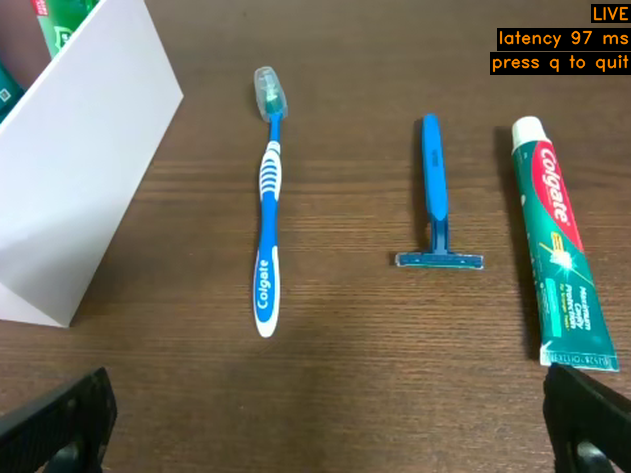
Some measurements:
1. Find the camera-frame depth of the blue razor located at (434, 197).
Maybe 9.0 inches.
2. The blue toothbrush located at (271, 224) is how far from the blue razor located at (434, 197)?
Estimated: 3.5 inches.
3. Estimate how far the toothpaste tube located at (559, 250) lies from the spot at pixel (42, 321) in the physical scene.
Best guess: 10.3 inches.
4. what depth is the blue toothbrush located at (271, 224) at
Maybe 9.3 inches.
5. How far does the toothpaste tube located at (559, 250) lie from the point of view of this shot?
Close to 8.0 inches.
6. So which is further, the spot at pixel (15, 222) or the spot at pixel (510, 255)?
The spot at pixel (510, 255).
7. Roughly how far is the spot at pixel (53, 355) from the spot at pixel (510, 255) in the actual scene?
They're about 9.5 inches apart.
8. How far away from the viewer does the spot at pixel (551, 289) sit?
It's about 7.8 inches away.
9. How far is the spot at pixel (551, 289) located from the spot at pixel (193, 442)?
Straight line: 6.9 inches.
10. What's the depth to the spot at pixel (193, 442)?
Its depth is about 7.4 inches.
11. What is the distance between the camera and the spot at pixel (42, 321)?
I'd say 8.6 inches.
